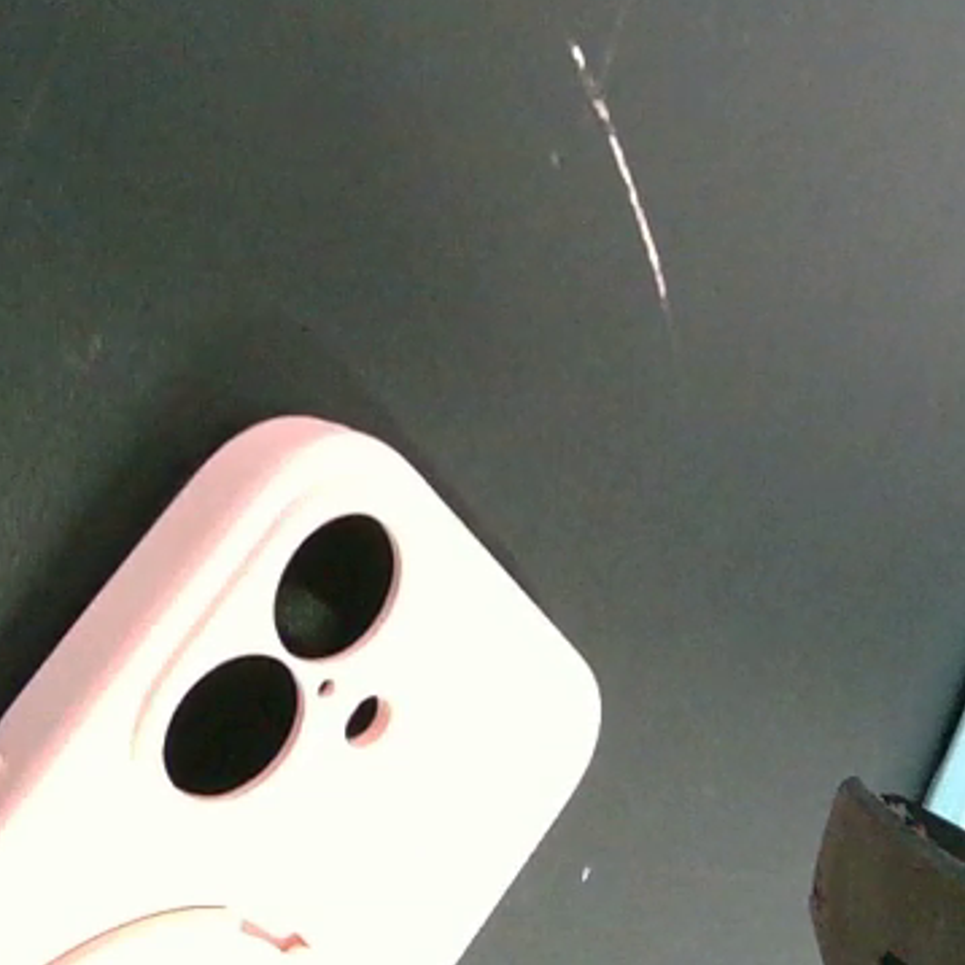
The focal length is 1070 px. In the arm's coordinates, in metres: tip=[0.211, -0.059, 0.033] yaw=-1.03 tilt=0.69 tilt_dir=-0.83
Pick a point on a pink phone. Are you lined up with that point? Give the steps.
Pink phone: at (243, 907)
Going straight down, the gripper lands at: (216, 756)
Error right in the picture ~ 0.001 m
Error up in the picture ~ -0.017 m
Picture right, in the arm's axes = (cos(yaw), sin(yaw)) = (cos(-1.03), sin(-1.03)) = (0.515, -0.857)
Picture up, in the arm's axes = (-sin(yaw), cos(yaw)) = (0.857, 0.515)
Move = error right * picture right + error up * picture up = 0.001 * (0.515, -0.857) + (-0.017) * (0.857, 0.515) = (-0.014, -0.010) m
Target = tip + move = (0.211, -0.059) + (-0.014, -0.010) = (0.197, -0.069) m
Length of the move = sqrt((-0.014)**2 + (-0.010)**2) = 0.017 m
Lined up (within 0.02 m)? 0.017 < 0.02, so yes
